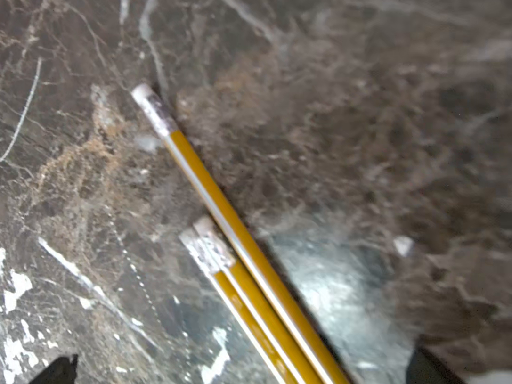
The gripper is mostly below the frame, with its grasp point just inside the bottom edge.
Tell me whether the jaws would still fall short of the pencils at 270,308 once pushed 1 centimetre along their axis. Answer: yes
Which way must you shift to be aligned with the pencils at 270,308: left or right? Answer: The pencils at 270,308? right.
